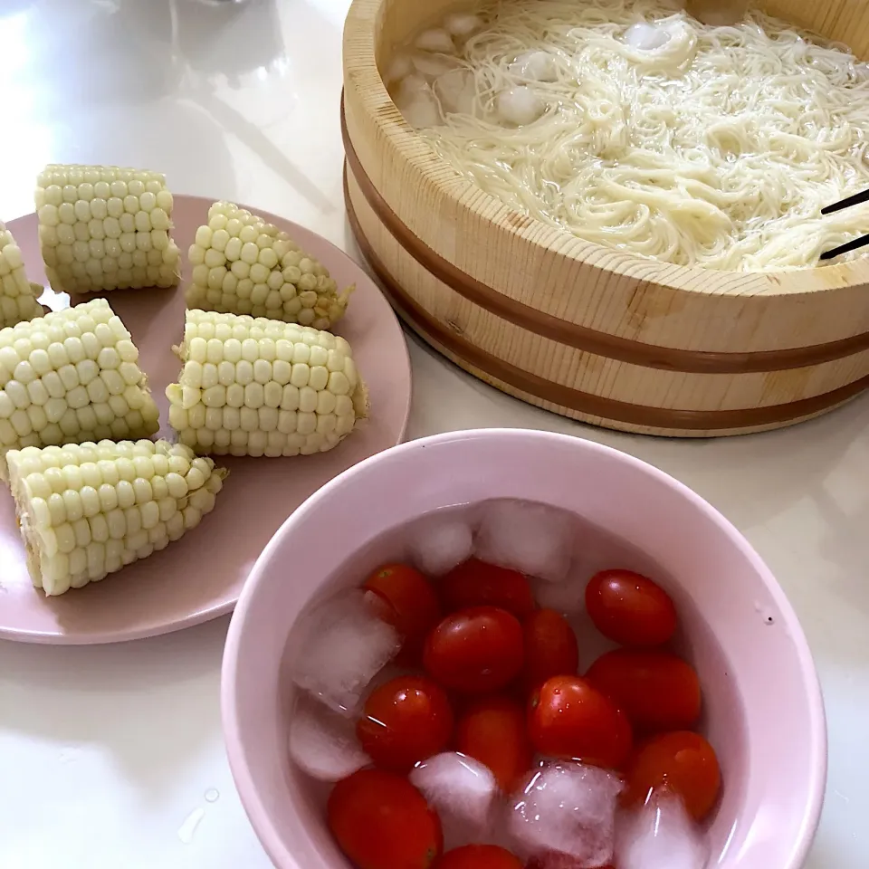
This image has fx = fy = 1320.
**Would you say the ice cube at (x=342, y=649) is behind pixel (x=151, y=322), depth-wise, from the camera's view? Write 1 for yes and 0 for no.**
0

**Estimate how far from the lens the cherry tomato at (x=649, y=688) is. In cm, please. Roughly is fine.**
35

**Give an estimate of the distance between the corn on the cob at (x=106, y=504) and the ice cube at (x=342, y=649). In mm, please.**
91

